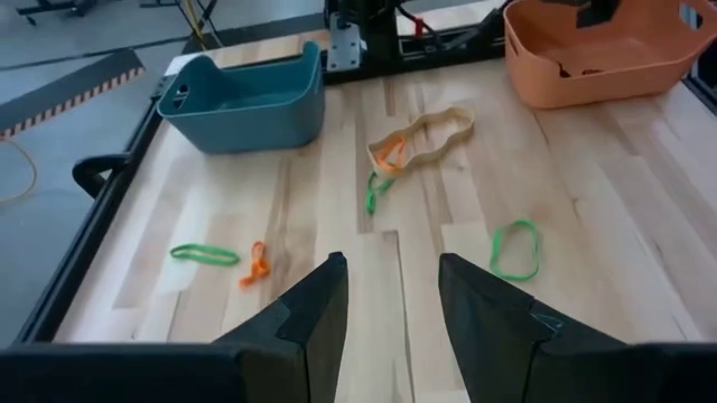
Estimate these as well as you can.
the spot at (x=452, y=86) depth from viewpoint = 51 cm
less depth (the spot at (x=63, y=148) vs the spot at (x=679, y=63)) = The spot at (x=679, y=63)
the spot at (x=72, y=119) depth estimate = 231 cm
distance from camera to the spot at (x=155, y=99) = 59 cm
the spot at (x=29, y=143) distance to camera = 221 cm
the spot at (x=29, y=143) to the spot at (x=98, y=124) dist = 43 cm
